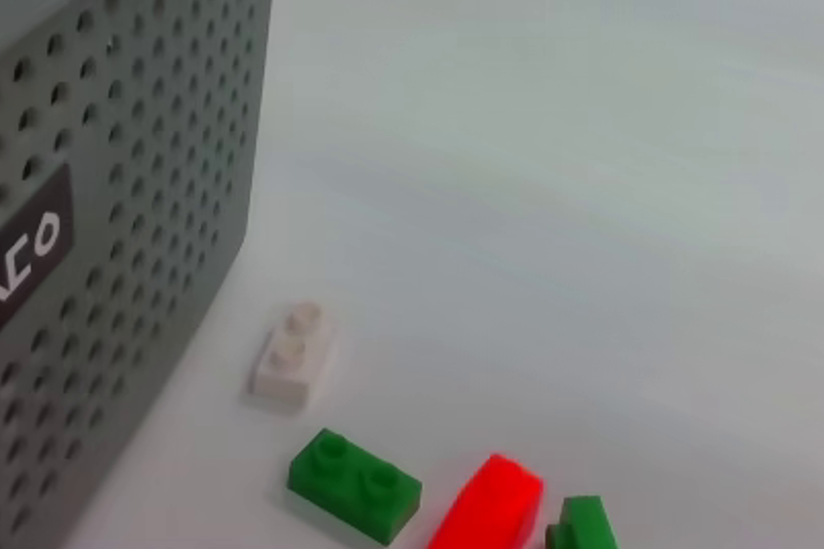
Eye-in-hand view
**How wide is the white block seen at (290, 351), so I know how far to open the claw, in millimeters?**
17 millimeters.

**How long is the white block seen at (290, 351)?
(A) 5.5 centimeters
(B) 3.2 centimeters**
B

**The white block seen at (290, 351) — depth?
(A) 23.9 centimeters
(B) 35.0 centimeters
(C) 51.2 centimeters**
B

